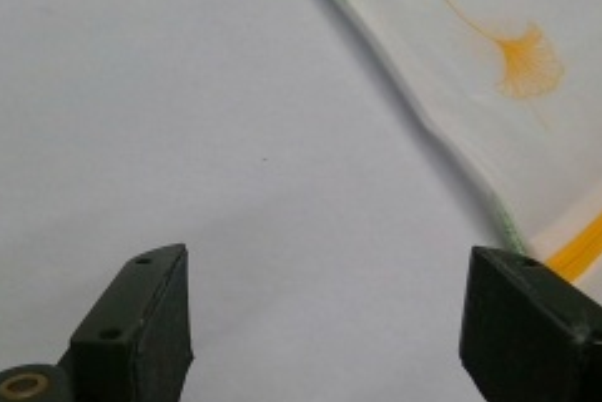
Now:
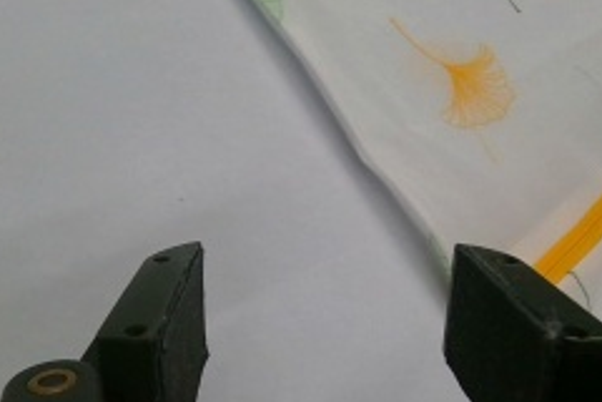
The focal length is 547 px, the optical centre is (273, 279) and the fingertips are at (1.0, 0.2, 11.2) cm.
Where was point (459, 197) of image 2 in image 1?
[517, 160]
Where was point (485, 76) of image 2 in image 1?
[534, 51]
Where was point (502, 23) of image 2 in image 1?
[549, 3]
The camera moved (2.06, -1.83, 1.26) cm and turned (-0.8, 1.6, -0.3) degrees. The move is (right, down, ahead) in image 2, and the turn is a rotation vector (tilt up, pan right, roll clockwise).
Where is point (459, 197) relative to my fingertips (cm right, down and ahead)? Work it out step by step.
In image 1: (517, 160)
Lens distortion: small
Without the rotation = (517, 160) rotated by (0.8, -1.6, 0.3) degrees = (500, 155)
Disparity in y = 155 − 197 = -42 px
Pixels from centre = 155 − 279 = -124 px
Depth = (focal length × move down − pixels from centre × move ahead) ÷ disparity = (547 × (-1.83) − (-124) × 1.26) ÷ (-42) = (-1001.01 − (-156.24)) ÷ (-42) = -844.77 ÷ (-42) = 20.1 cm
Right of the camera = (x − centre x) × depth ÷ focal length = (459 − 273) × 20.1 ÷ 547 = 6.8 cm
Down from the camera = (y − centre y) × depth ÷ focal length = (197 − 279) × 20.1 ÷ 547 = -3.0 cm
Offset = (right, down, depth) − fingertips = (6.8, -3.0, 20.1) − (1.0, 0.2, 11.2) = (5.8, -3.2, 8.9) cm
Is that point where the fingertips would close? no
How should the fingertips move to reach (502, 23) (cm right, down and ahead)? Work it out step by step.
In image 1: (549, 3)
Lens distortion: small
Without the rotation = (549, 3) rotated by (0.8, -1.6, 0.3) degrees = (533, -1)
Disparity in x = 533 − 502 = 31 px
Pixels from centre = 533 − 273 = 260 px
Depth = (focal length × move right − pixels from centre × move ahead) ÷ disparity = (547 × 2.06 − 260 × 1.26) ÷ 31 = (1126.82 − 327.6) ÷ 31 = 799.22 ÷ 31 = 25.8 cm
Right of the camera ≈ 11.0 cm
Down from the camera ≈ -12.2 cm
Offset = (right, down, depth) − fingertips = (11.0, -12.2, 25.8) − (1.0, 0.2, 11.2) = (10.0, -12.4, 14.6) cm
Is that point where the fingertips would close? no
